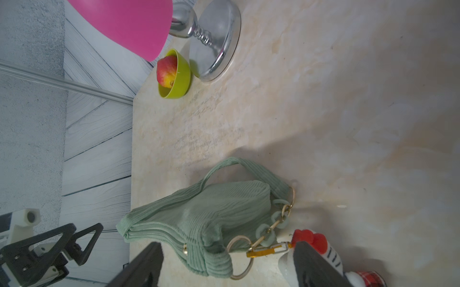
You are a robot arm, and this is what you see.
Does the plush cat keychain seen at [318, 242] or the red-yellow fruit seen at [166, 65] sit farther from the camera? red-yellow fruit
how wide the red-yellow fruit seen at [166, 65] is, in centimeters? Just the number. 4.9
